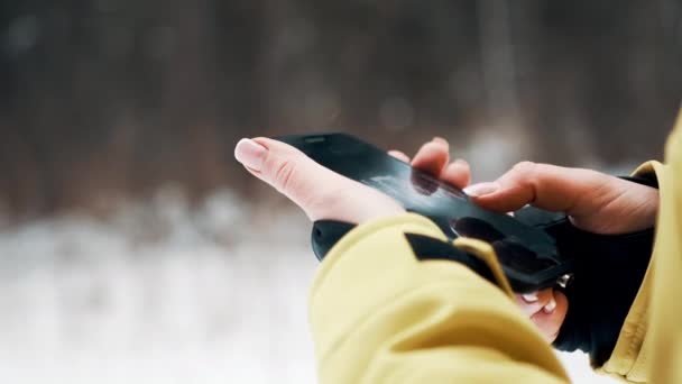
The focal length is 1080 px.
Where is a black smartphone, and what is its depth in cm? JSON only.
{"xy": [443, 208], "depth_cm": 44.5}
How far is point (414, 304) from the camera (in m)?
0.345
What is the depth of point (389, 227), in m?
0.371
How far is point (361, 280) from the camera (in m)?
0.359
